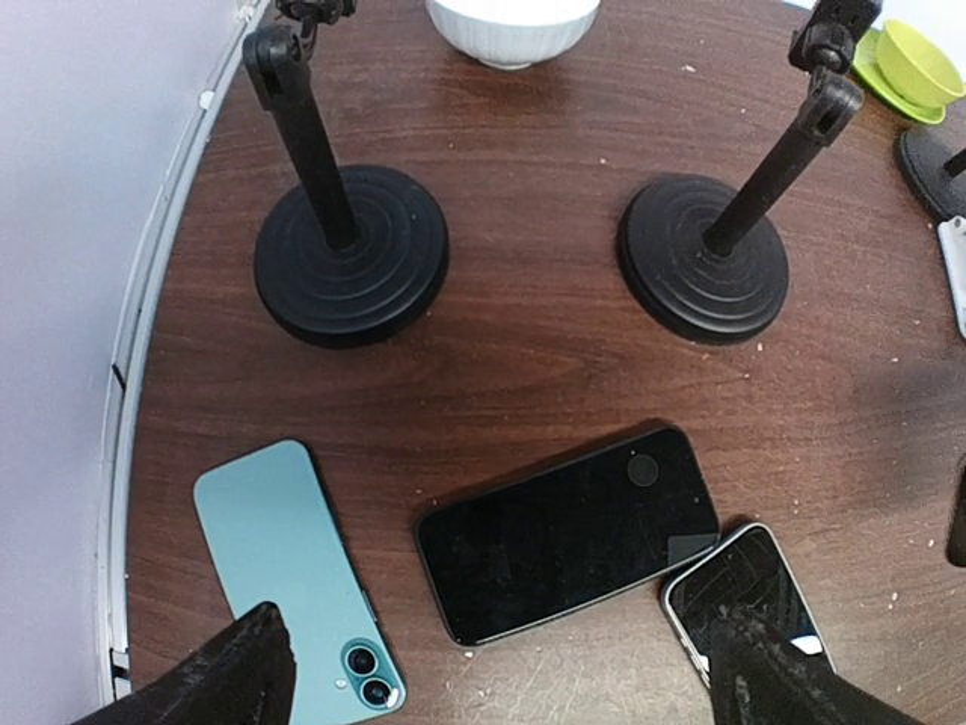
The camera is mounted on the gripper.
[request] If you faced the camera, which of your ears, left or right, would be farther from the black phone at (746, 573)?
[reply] right
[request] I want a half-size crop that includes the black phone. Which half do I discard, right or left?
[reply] left
